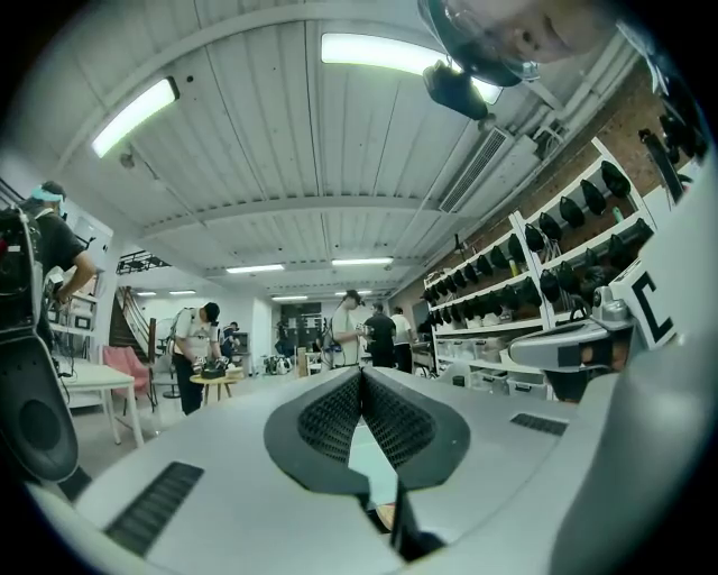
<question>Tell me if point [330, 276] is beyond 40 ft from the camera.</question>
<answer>No</answer>
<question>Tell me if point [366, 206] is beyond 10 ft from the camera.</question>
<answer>No</answer>
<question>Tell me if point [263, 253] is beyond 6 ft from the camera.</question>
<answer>Yes</answer>
